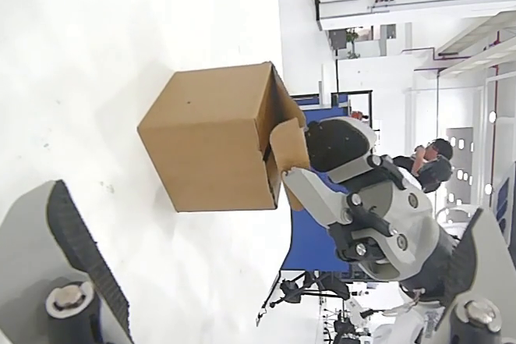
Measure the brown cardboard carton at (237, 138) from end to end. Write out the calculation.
Real span ≈ 10.5 cm
Edge pixels: (146, 148), (302, 132)
Span in pixels = √((302 - 146)² + (148 - 132)²) = 157 px
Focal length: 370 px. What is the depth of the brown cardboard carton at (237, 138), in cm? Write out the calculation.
Distance = focal length · real span / span in pixels = 370 · 10.5 / 157 = 24.7 cm
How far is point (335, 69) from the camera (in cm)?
632.1
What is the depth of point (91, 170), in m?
0.20
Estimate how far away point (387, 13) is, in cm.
532.6
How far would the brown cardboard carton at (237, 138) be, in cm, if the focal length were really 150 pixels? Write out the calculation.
Distance = focal length · real span / span in pixels = 150 · 10.5 / 157 = 10.0 cm
